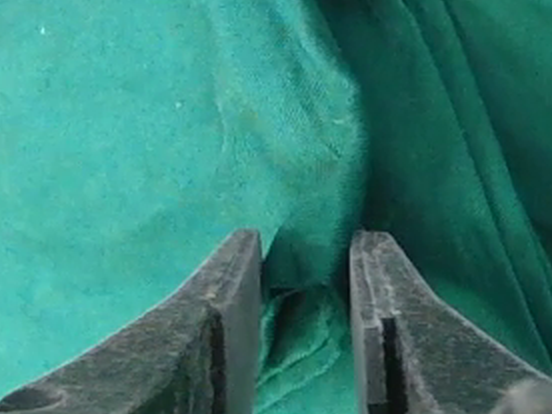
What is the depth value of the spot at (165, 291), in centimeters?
Somewhere near 22cm.
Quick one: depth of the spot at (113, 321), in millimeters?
About 234mm.
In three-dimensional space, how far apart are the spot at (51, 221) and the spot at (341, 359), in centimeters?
That's roughly 10cm.
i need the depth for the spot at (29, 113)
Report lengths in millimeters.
I'd estimate 233mm.
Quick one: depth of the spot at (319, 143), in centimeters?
16cm, roughly.
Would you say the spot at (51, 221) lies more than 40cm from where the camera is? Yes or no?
No.
